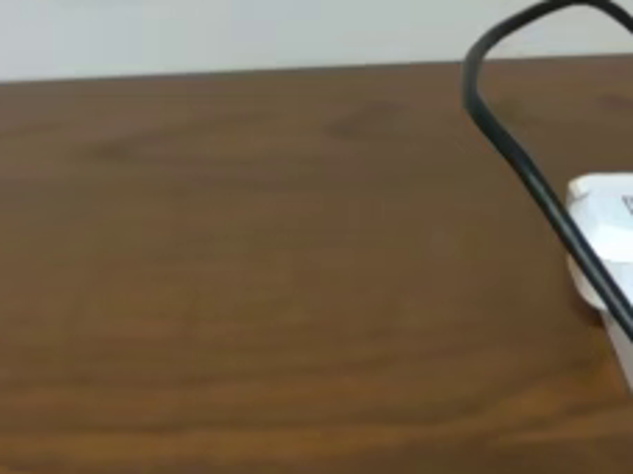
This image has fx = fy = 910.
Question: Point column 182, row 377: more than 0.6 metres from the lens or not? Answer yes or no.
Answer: no

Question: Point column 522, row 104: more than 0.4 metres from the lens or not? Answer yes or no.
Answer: yes

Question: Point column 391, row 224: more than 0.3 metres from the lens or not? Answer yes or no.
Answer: yes

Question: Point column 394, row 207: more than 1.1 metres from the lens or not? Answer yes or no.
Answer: no

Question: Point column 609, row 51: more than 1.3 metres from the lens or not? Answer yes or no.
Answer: no

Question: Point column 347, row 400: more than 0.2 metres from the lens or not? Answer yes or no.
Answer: yes

